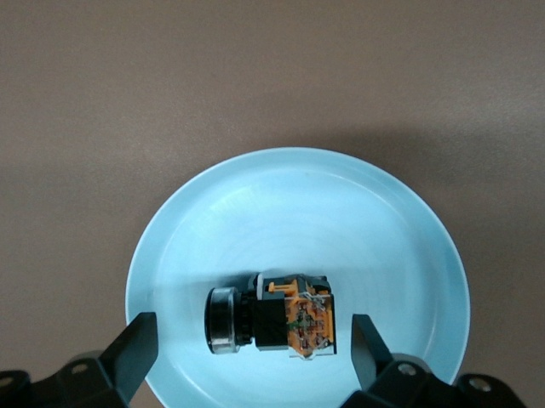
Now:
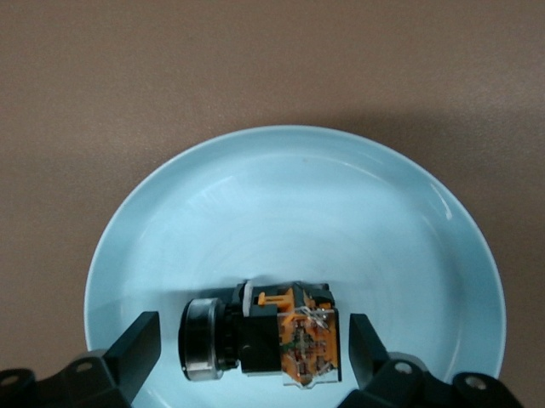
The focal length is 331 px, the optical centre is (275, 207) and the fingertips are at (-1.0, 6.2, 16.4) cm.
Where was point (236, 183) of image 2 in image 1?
[250, 192]
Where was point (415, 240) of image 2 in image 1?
[397, 240]
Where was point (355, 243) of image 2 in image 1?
[347, 241]
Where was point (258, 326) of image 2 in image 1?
[268, 308]
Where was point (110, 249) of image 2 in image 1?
[147, 247]
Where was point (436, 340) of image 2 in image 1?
[416, 322]
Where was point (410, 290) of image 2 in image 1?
[393, 280]
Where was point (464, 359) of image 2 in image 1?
[439, 341]
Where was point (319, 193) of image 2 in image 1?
[318, 200]
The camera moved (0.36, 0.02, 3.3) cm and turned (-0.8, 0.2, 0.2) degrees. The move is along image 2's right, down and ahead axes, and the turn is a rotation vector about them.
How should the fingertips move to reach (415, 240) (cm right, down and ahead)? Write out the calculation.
In image 1: (397, 240)
Lens distortion: small
With the camera's turn undone = (397, 240) rotated by (0.8, -0.2, -0.2) degrees = (396, 235)
Disparity in x = 396 - 415 = -19 px
Pixels from centre = 396 - 275 = 121 px
Depth = (focal length * move right - pixels from centre * move ahead) / disparity = (331 * 0.36 - 121 * 3.3) / (-19) = (119.16 - 399.3) / (-19) = -280.14 / (-19) = 14.7 cm
Right of the camera = (x - centre x) * depth / focal length = (415 - 275) * 14.7 / 331 = 6.2 cm
Down from the camera = (y - centre y) * depth / focal length = (240 - 207) * 14.7 / 331 = 1.5 cm
From the fingertips = (right, down, depth) - fingertips = (6.2, 1.5, 14.7) - (-1.0, 6.2, 16.4) = (7.2, -4.7, -1.7) cm
Between the fingers? no
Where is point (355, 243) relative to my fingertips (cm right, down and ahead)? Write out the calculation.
In image 1: (347, 241)
Lens distortion: small
With the camera's turn undone = (347, 241) rotated by (0.8, -0.2, -0.2) degrees = (346, 236)
Disparity in x = 346 - 355 = -9 px, too small to triangulate
Depth ~ 15.0 cm
Right of the camera = (x - centre x) * depth / focal length = (355 - 275) * 15.0 / 331 = 3.6 cm
Down from the camera = (y - centre y) * depth / focal length = (243 - 207) * 15.0 / 331 = 1.6 cm
From the fingertips = (right, down, depth) - fingertips = (3.6, 1.6, 15.0) - (-1.0, 6.2, 16.4) = (4.6, -4.6, -1.4) cm
Between the fingers? no
